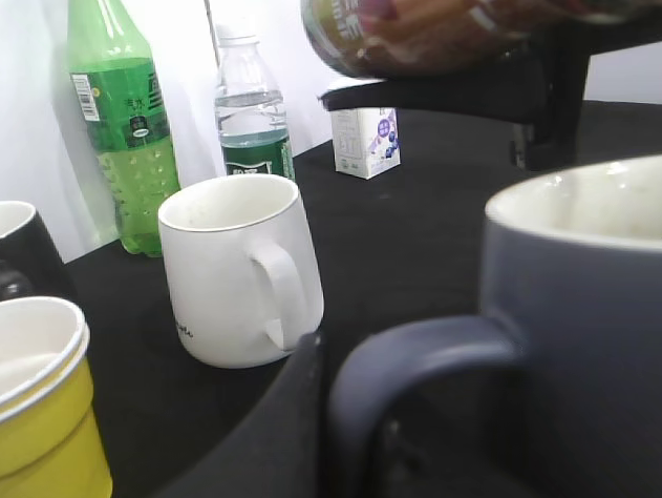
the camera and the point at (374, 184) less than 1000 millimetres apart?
Yes.

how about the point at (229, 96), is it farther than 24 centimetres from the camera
Yes.

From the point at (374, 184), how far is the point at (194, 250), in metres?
Around 0.281 metres, point to point.

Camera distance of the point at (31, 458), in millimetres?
Somewhere near 177 millimetres.

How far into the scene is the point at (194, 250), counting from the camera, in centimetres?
Approximately 25.9 centimetres.

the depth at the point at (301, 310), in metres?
Looks like 0.255 metres.

